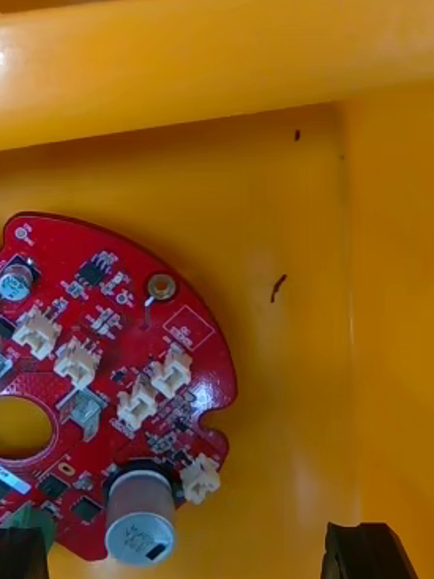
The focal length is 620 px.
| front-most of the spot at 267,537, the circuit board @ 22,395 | the circuit board @ 22,395 |
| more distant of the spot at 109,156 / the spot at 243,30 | the spot at 109,156 |
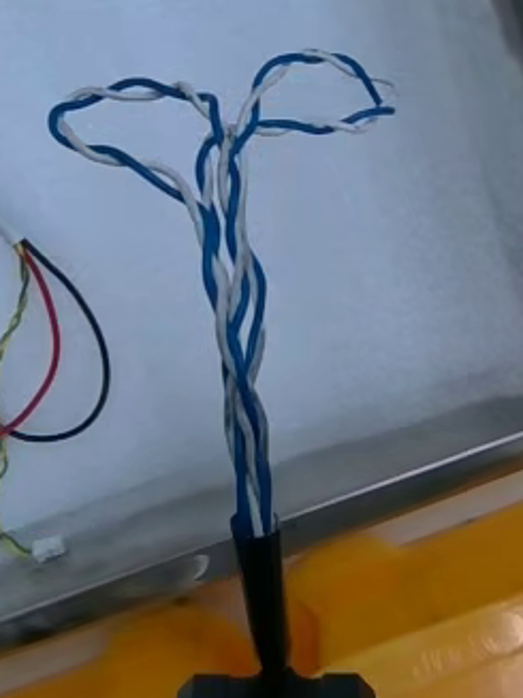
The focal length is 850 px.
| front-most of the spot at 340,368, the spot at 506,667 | the spot at 340,368 |
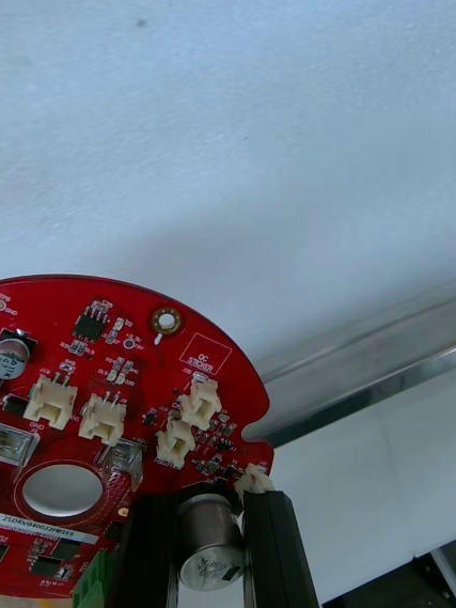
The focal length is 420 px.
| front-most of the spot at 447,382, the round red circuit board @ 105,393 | the round red circuit board @ 105,393 |
